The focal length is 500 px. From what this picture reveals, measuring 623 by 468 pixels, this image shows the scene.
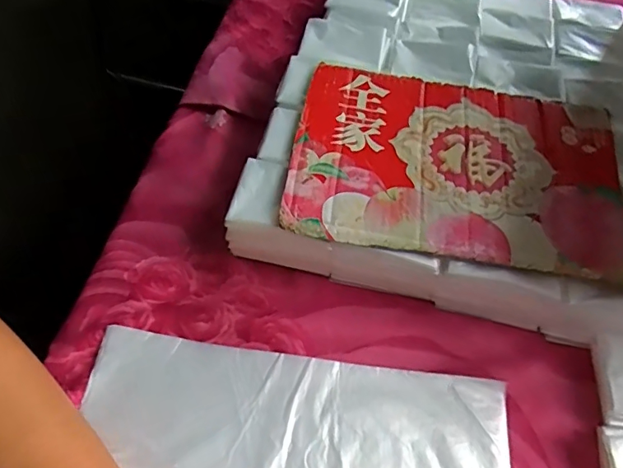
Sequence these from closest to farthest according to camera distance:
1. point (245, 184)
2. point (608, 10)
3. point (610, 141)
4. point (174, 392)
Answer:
point (174, 392)
point (245, 184)
point (610, 141)
point (608, 10)

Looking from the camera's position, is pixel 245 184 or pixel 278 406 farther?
pixel 245 184

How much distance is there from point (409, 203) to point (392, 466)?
19.6cm

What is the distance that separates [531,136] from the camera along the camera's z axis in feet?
1.47

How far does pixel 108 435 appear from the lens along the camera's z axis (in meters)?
0.34

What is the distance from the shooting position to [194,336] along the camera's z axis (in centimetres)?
38.5

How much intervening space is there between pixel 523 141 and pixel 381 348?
0.728ft

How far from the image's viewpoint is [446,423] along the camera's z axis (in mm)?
369

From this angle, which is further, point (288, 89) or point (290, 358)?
point (288, 89)

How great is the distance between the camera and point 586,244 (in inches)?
15.61

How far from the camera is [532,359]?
0.40m

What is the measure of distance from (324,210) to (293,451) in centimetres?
17.7

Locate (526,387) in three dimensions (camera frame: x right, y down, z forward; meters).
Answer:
(0.166, 0.119, 0.390)

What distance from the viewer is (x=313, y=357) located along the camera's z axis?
0.39 metres

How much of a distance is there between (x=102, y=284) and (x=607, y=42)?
0.60 metres

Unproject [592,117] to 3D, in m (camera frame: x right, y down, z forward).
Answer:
(0.261, -0.108, 0.470)

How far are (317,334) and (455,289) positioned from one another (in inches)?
4.57

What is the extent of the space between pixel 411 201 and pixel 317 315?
0.12 metres

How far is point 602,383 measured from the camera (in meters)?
0.38

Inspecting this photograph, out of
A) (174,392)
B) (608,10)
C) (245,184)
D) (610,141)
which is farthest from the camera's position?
(608,10)

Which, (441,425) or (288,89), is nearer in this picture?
(441,425)

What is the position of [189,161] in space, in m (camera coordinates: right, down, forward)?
(-0.123, -0.073, 0.494)

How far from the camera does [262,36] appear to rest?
1.923ft
